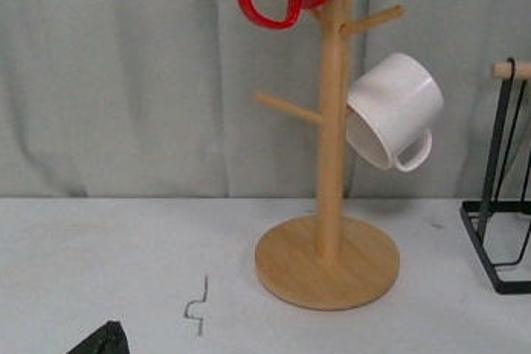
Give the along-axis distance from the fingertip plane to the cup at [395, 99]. Something like 36.1 cm.
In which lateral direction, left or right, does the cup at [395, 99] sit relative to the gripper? Right.
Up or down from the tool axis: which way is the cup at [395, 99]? Go down.
